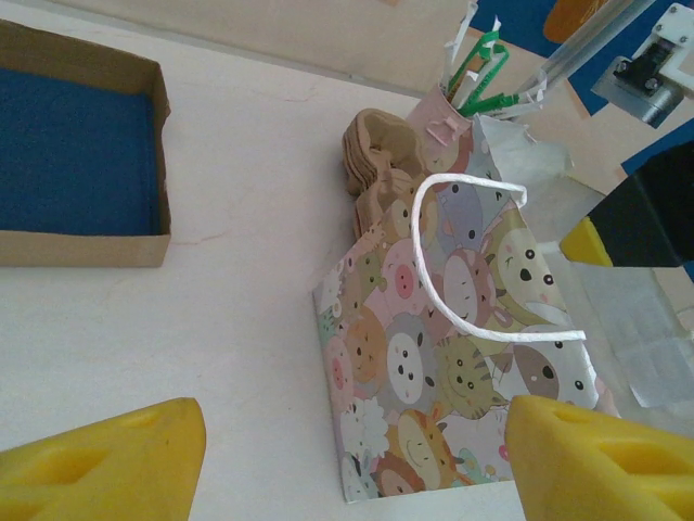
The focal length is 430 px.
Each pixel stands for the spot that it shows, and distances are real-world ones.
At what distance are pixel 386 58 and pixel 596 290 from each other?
0.561 meters

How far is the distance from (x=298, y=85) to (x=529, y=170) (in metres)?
0.429

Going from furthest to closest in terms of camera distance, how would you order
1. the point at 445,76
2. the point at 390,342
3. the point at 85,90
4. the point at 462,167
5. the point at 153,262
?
the point at 445,76
the point at 85,90
the point at 153,262
the point at 390,342
the point at 462,167

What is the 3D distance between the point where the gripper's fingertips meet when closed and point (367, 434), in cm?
27.7

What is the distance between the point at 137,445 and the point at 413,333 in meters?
0.249

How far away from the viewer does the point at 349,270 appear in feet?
1.275

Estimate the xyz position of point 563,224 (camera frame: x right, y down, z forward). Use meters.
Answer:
(0.162, -0.027, 0.319)

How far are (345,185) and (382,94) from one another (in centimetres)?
23.8

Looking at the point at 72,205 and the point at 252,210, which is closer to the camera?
the point at 72,205

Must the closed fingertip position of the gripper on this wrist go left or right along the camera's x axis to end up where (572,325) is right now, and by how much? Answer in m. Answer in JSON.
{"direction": "right", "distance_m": 0.107}

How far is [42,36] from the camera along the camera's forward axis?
390mm

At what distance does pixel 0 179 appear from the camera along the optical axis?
1.170 ft

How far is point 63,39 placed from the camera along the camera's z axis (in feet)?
1.300

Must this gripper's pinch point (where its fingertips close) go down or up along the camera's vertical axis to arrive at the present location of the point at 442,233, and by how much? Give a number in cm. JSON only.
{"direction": "up", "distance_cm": 5.2}

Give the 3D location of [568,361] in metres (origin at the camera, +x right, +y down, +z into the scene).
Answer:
(0.107, 0.050, 0.206)

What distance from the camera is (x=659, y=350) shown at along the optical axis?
275 millimetres

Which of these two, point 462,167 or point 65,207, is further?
point 65,207

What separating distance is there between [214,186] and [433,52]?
0.488 metres

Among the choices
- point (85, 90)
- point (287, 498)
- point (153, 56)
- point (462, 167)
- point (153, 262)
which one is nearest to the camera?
point (462, 167)

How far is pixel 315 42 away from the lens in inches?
25.70

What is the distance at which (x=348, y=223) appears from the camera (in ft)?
1.774

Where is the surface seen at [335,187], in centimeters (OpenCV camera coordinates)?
(-1.6, -9.5, 55.9)

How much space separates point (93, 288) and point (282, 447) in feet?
0.697

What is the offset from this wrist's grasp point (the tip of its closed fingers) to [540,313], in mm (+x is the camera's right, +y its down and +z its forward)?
(97, -8, 124)

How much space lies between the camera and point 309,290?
465mm

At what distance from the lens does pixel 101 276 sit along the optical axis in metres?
0.367

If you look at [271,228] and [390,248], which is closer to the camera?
[390,248]
